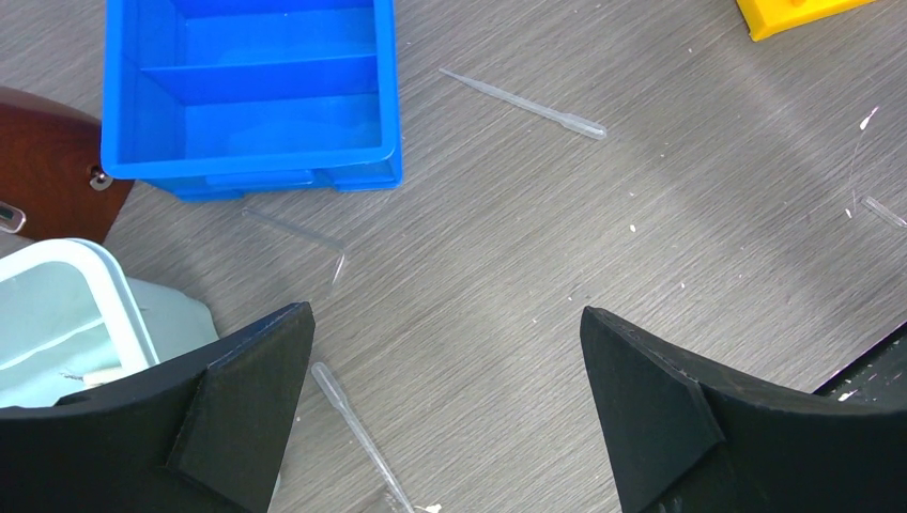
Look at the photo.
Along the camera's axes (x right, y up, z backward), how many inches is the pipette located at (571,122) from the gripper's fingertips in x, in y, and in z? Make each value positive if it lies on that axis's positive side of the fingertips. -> (4.1, 5.3, -9.7)
